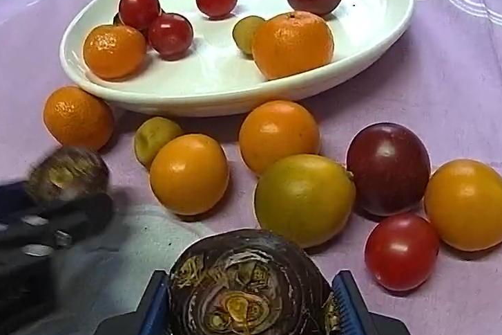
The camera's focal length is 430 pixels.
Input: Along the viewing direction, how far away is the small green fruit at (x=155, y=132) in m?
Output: 0.207 m
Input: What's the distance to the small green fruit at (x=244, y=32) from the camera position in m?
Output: 0.255 m
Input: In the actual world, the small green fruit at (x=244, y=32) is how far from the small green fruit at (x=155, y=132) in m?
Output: 0.093 m
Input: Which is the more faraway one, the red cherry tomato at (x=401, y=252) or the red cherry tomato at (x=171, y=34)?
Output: the red cherry tomato at (x=171, y=34)
